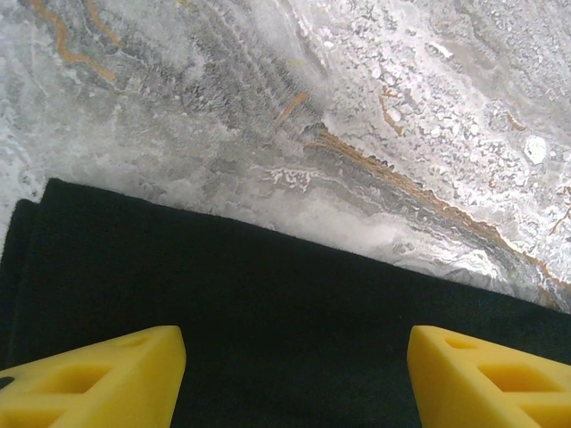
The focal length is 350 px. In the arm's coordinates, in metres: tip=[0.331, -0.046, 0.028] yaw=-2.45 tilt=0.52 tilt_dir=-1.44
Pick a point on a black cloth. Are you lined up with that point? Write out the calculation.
Black cloth: at (296, 325)
Where the gripper would land: (283, 331)
Offset right in the picture ≈ 0.005 m
Offset up in the picture ≈ 0.001 m
Picture right, in the arm's axes = (cos(yaw), sin(yaw)) = (cos(-2.45), sin(-2.45)) = (-0.770, -0.638)
Picture up, in the arm's axes = (-sin(yaw), cos(yaw)) = (0.638, -0.770)
Move = offset right · picture right + offset up · picture up = 0.005 · (-0.770, -0.638) + 0.001 · (0.638, -0.770) = (-0.003, -0.004) m
Goal = tip + move = (0.331, -0.046) + (-0.003, -0.004) = (0.328, -0.050) m
Length of the move = √((-0.003)² + (-0.004)²) = 0.005 m
Lined up (within 0.02 m)? 0.005 < 0.02, so yes
